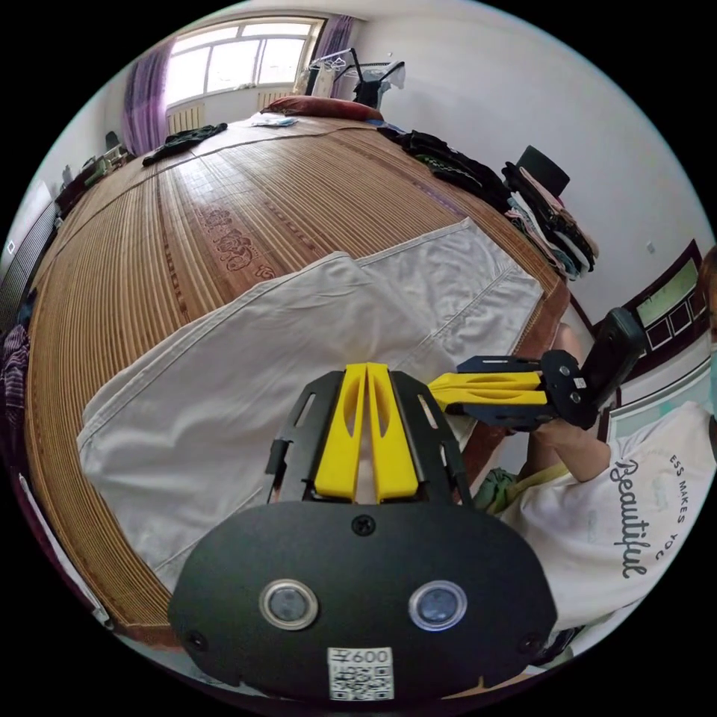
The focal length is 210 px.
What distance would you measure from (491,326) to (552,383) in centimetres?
18.0

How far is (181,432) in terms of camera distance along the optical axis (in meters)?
0.15

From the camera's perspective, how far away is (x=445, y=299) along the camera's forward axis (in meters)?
0.34

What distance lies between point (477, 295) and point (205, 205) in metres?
0.62

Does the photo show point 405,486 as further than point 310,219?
No

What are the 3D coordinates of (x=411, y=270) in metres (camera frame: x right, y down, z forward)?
(0.087, -0.168, 0.348)

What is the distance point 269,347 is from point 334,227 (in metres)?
0.29

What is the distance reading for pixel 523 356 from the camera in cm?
35.6

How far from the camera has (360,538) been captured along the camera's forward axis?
0.142 ft

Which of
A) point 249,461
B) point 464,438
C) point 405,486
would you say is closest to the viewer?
point 405,486

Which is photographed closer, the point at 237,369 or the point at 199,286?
the point at 237,369

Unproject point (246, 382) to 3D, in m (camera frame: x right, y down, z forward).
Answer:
(-0.114, 0.016, 0.189)

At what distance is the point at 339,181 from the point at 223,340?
52.5 cm

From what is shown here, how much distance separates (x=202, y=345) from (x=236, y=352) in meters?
0.04

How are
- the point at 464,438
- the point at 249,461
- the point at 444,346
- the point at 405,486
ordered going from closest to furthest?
the point at 405,486 → the point at 249,461 → the point at 464,438 → the point at 444,346

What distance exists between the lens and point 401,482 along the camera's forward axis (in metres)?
0.06

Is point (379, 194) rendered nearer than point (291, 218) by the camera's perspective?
No

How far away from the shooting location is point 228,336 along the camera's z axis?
0.626 ft

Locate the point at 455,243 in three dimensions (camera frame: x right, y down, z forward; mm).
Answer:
(220, -287, 423)

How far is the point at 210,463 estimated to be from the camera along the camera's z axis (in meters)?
0.16

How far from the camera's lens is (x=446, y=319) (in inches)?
12.63

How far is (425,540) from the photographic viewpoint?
0.04 m

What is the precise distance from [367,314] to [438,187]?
0.66 meters
